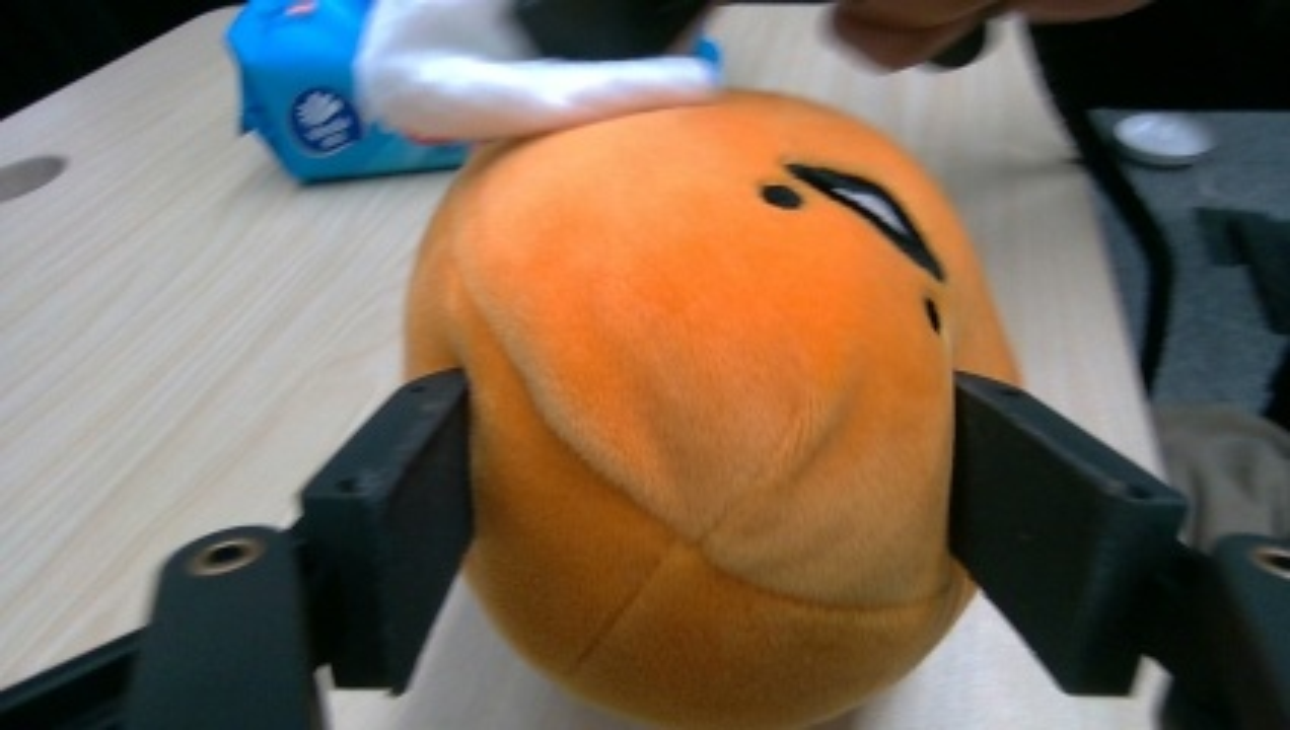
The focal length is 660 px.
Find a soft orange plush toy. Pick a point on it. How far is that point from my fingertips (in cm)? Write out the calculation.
Where the fingertips would meet: at (701, 409), depth ≈ 11.4 cm
Soft orange plush toy: at (701, 296), depth ≈ 7.6 cm
Forward = object depth − fingertip depth = 7.6 − 11.4 = -3.8 cm
Right of the fingertips ≈ -0.3 cm
Down from the fingertips ≈ -1.5 cm
Distance = √(forward² + right² + down²) = √((-3.8)² + (-0.3)² + (-1.5)²) = 4.1 cm
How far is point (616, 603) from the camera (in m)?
0.08
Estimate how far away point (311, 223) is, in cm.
29.2
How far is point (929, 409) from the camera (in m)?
0.08
